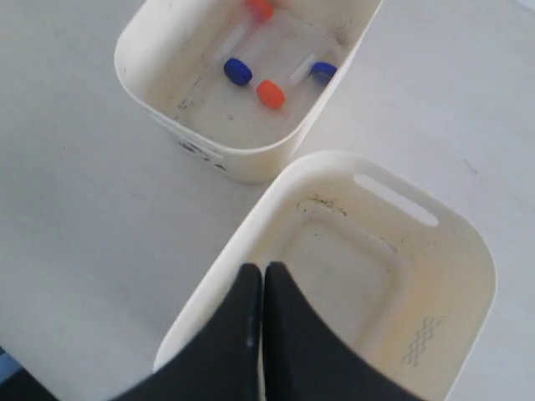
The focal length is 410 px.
Hey, how wide's the blue cap at (237, 71)? No need to be exact. Answer: Approximately 4cm
How far does the blue cap at (237, 71) sit from the orange cap at (269, 94)? No need to be exact. Answer: Approximately 5cm
How far does the orange cap at (269, 94) lie from the point of view of this shot? No need to be exact. Answer: Approximately 48cm
